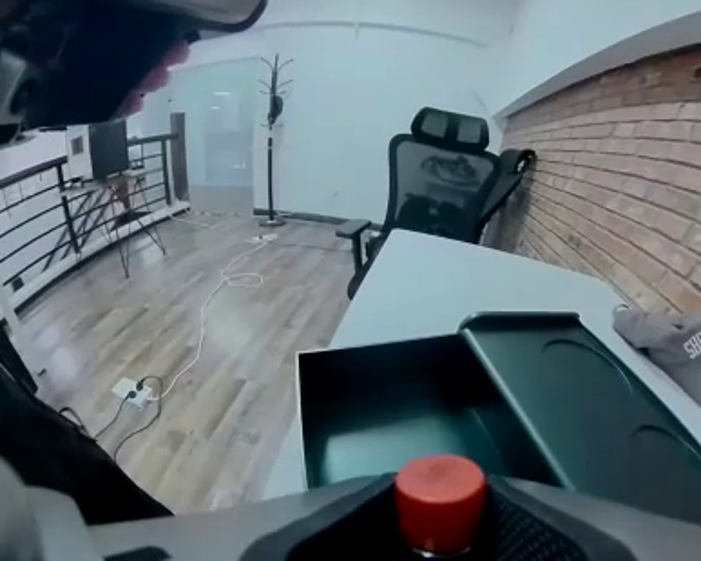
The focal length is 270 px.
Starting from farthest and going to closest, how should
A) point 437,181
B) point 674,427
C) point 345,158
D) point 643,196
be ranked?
point 345,158, point 437,181, point 643,196, point 674,427

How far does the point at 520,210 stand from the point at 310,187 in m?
2.340

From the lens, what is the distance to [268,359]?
1.364 metres

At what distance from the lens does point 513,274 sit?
20.08 inches

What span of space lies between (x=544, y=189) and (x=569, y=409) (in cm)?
141.6

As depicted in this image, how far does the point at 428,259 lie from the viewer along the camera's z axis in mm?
534

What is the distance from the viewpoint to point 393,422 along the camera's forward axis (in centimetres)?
20.0

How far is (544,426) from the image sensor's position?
0.374ft

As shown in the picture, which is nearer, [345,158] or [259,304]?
[259,304]

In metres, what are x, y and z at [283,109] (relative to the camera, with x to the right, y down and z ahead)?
(-0.782, -1.809, 2.926)

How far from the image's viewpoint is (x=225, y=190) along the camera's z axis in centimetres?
365.6

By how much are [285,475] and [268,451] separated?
92.6cm

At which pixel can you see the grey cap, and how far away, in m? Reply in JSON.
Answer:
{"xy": [694, 357], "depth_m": 0.168}

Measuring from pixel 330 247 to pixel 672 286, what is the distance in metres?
2.568

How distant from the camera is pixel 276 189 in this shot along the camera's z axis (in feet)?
10.838

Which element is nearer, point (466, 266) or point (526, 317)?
point (526, 317)

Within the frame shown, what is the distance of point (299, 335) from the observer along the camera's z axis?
1.533 meters

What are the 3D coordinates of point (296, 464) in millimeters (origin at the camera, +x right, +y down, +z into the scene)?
(-46, 126, 173)
